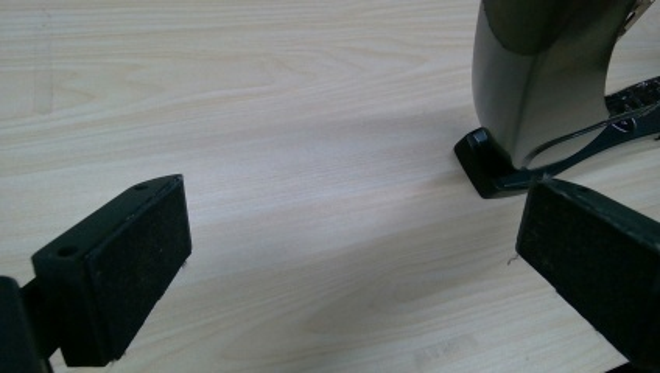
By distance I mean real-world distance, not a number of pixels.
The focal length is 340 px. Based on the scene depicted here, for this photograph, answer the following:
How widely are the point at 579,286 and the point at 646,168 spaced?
0.276 m

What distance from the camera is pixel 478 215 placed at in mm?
224

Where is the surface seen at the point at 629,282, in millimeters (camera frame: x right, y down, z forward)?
(57, 18, 64)

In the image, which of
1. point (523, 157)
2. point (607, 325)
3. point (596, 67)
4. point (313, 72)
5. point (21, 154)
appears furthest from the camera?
point (313, 72)

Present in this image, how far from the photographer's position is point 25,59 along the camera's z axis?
0.218 metres

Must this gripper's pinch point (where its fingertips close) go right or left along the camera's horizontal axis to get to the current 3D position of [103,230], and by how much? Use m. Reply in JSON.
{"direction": "left", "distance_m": 0.054}

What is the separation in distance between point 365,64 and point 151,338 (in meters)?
0.227

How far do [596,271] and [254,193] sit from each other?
17.0cm

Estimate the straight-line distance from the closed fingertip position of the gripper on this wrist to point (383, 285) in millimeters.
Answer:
102

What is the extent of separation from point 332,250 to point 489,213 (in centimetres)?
11.1

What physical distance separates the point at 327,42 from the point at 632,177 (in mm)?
260

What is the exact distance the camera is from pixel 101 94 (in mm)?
217

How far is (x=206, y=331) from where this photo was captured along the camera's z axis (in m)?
0.171

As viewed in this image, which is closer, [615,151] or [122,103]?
[122,103]

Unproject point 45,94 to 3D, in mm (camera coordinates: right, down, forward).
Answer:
(-178, -58, 210)

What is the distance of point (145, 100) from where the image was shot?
0.721 feet

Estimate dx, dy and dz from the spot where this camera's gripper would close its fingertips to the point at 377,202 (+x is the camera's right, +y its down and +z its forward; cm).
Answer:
(2.0, 0.8, 10.4)

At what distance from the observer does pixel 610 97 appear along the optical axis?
0.866 feet

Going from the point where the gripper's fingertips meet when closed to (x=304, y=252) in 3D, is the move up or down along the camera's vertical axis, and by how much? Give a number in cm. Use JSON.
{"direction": "down", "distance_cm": 3.6}

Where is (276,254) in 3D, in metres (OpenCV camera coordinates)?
(-0.031, 0.039, 0.193)

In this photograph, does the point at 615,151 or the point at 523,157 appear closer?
the point at 523,157

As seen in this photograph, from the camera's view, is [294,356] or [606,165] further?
[606,165]

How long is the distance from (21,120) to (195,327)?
0.538ft

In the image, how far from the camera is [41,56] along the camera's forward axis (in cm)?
22.0

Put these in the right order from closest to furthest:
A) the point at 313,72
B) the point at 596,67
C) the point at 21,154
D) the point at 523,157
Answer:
the point at 596,67
the point at 523,157
the point at 21,154
the point at 313,72

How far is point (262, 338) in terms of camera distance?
174mm

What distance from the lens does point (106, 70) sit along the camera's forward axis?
0.734ft
